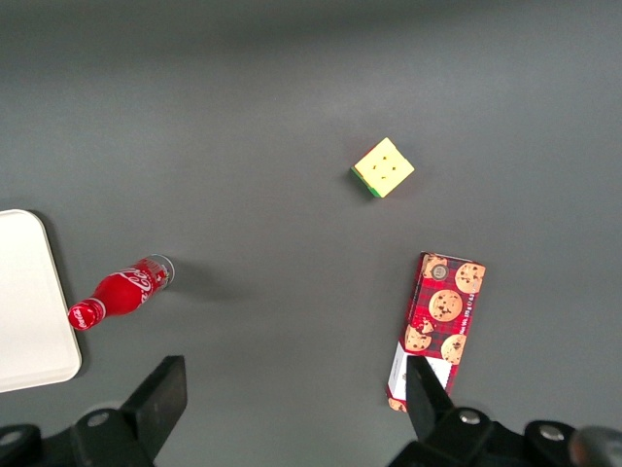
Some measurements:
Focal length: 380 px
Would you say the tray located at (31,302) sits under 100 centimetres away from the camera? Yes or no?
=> Yes.
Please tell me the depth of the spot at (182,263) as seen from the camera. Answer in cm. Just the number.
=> 56
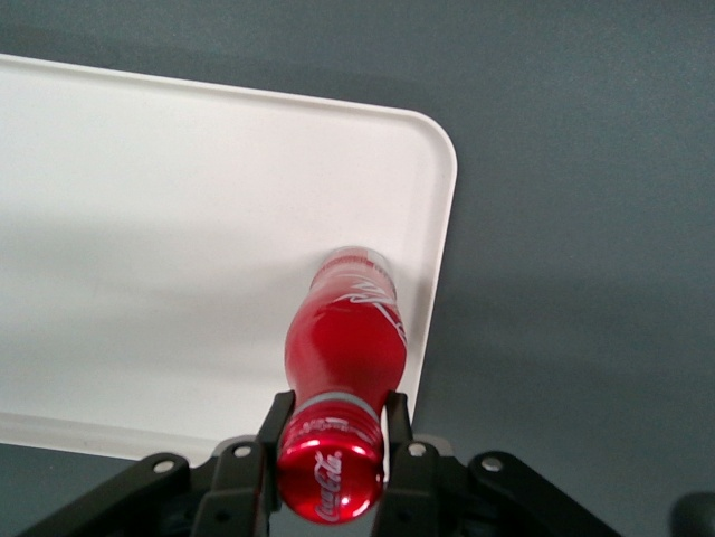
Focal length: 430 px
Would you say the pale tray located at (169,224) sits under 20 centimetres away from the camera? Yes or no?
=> No.
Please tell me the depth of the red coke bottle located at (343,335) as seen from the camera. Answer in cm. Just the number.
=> 17
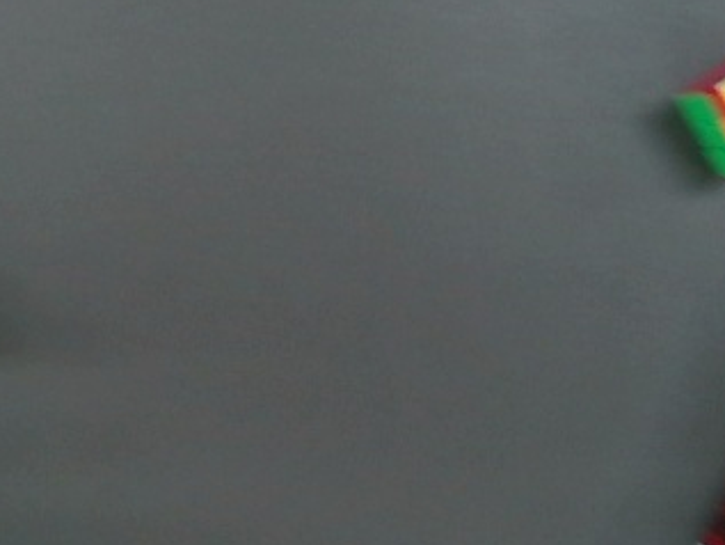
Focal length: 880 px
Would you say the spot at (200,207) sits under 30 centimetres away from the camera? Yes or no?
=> No.
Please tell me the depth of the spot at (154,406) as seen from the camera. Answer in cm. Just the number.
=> 53
